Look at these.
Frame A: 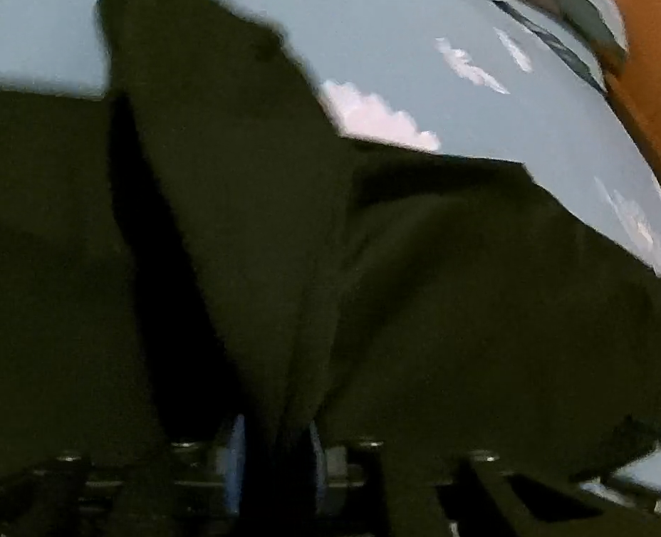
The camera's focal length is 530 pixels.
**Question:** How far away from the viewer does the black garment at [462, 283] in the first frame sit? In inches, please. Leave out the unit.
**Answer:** 12.0

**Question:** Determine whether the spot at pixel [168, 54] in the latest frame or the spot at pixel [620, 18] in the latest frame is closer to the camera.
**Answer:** spot at pixel [168, 54] in the latest frame

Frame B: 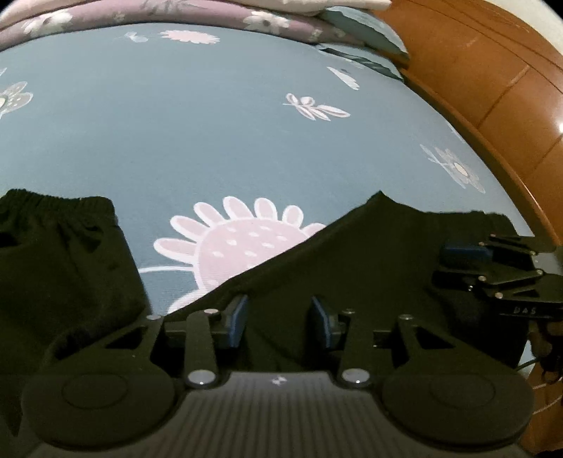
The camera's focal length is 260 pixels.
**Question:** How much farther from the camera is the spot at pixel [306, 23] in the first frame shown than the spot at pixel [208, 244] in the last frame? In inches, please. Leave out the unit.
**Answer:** 8.9

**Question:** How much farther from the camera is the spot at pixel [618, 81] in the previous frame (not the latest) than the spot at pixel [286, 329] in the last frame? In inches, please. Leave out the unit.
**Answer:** 42.0

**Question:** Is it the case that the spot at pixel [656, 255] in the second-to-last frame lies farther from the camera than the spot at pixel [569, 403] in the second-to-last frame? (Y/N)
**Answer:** Y

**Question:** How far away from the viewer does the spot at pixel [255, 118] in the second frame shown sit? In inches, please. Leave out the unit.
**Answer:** 12.0

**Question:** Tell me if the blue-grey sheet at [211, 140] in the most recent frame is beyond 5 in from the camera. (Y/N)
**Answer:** Y

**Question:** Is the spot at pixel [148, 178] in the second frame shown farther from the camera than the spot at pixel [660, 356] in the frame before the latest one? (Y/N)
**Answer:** N

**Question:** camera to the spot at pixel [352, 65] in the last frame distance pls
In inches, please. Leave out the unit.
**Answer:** 29.7

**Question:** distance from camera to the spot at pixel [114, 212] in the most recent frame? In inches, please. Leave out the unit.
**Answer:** 6.3

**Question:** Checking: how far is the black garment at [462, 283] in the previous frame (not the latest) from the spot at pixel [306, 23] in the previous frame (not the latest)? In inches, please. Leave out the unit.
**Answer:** 10.0

